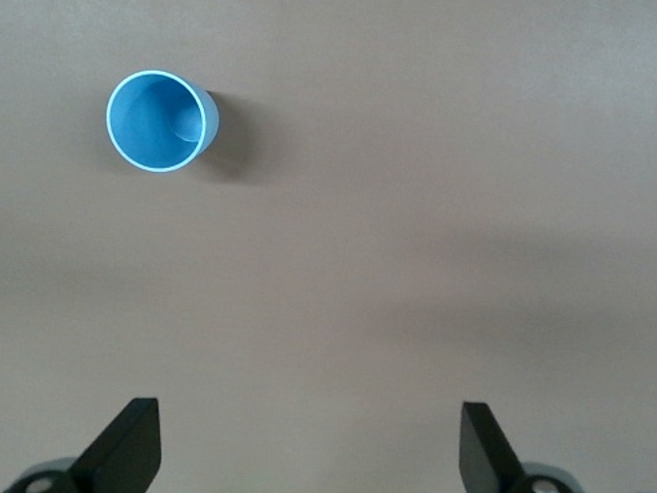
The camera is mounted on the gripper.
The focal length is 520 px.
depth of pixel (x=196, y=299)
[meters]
0.560 metres
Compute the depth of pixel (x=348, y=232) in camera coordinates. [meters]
0.537 metres
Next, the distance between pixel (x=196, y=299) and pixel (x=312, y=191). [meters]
0.171 metres
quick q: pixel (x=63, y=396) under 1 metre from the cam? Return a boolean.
True
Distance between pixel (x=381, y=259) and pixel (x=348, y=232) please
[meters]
0.046 metres
